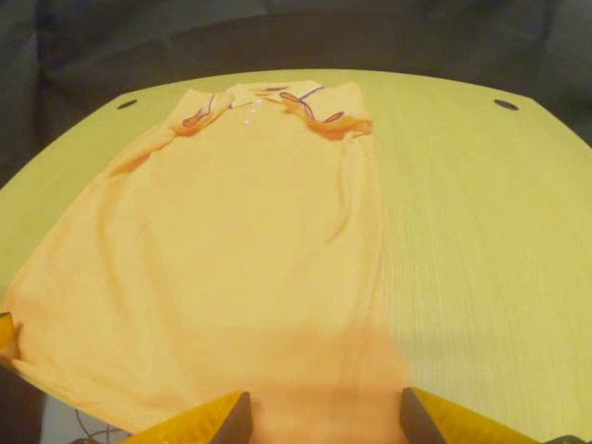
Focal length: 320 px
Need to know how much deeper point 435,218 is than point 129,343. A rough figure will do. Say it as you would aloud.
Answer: seven centimetres
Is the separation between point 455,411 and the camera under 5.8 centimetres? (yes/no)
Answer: no
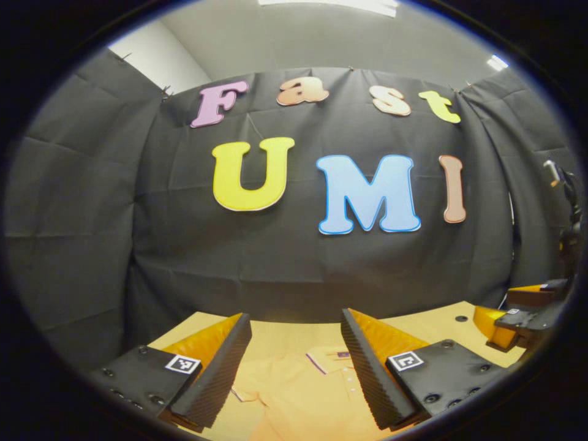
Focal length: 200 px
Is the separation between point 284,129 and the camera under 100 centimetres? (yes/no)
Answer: yes
